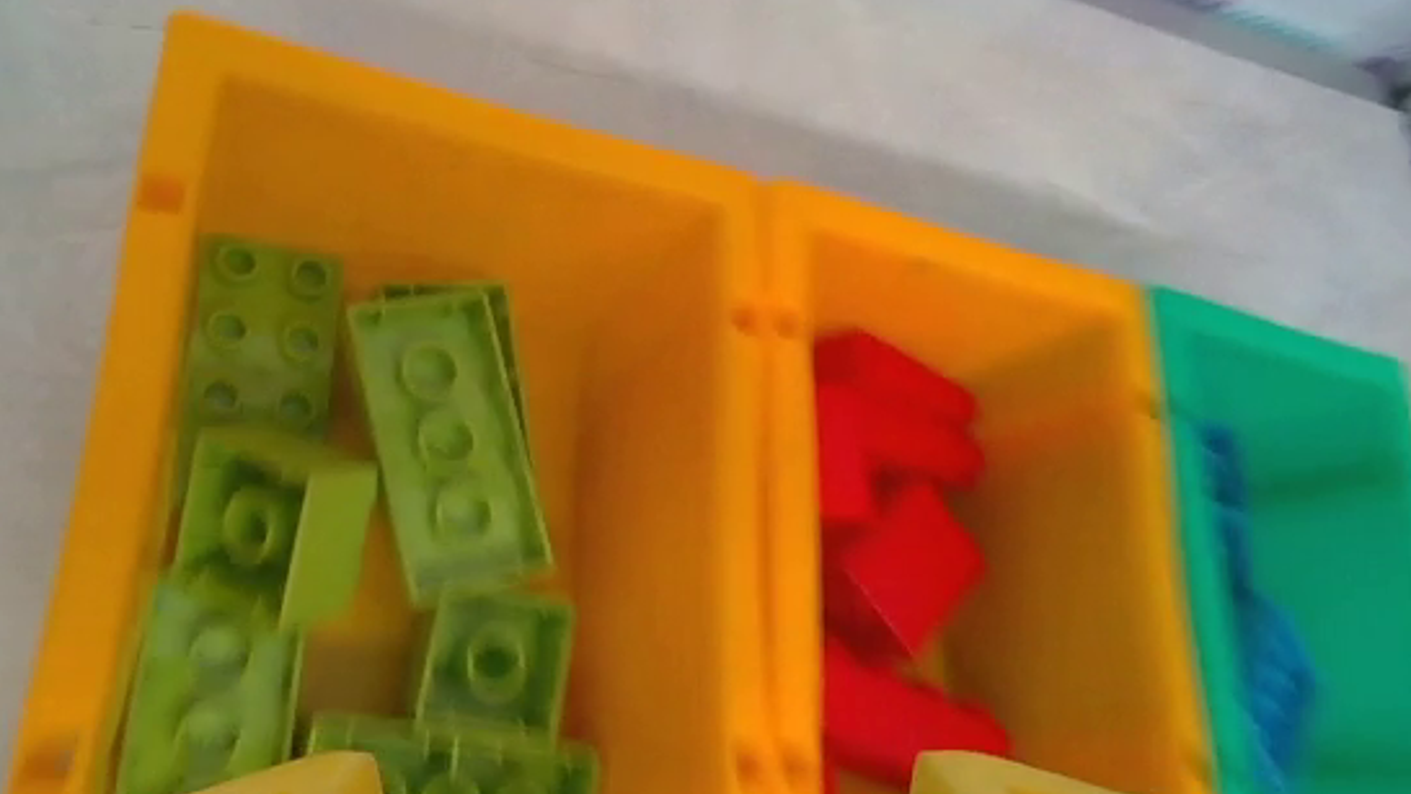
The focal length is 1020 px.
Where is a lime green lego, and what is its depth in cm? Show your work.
Pixel: (466, 515)
Opposite edges: (412, 299), (483, 585)
Apparent span = sqrt((483 - 412)**2 + (585 - 299)**2) = 295 px
Physical span ~ 6.5 cm
Depth = focal length * physical span / apparent span = 1020 * 6.5 / 295 = 22.5 cm
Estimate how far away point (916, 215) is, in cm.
35.1
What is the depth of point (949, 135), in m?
0.37
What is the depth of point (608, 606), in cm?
23.6
